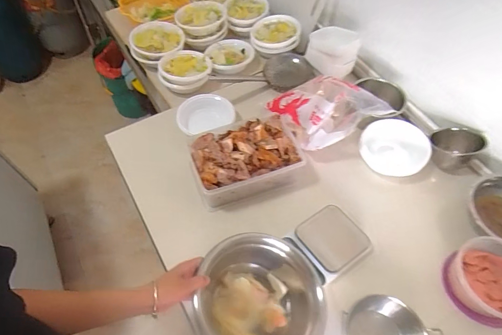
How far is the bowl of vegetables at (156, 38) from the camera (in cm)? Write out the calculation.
Endpoints: (128, 39), (184, 39)
Physical size ≈ 18.1 cm
Size in pixels = 184 − 128 = 56 px
Focal length ≈ 320 px
Depth = focal length × physical size ÷ size in pixels = 320 × 18.1 ÷ 56 = 103.4 cm
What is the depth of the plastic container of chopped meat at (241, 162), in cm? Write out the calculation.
Endpoints: (196, 181), (298, 147)
Physical size ≈ 26.2 cm
Size in pixels = √((298 − 196)² + (181 − 147)²) = 108 px
Depth = focal length × physical size ÷ size in pixels = 320 × 26.2 ÷ 108 = 77.6 cm
